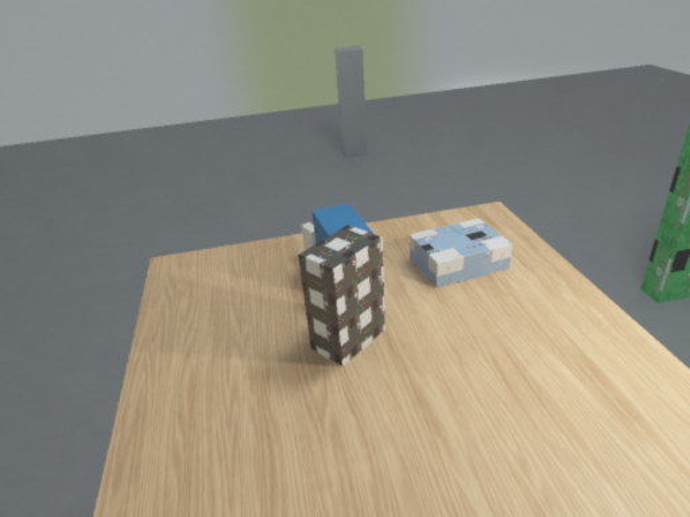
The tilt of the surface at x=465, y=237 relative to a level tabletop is 0 deg.
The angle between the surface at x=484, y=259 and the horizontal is 89 deg.
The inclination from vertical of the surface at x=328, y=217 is 89 deg.
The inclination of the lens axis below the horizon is 32 deg.
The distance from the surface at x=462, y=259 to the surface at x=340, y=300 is 296 mm.
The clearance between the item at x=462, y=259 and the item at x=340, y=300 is 145 mm.
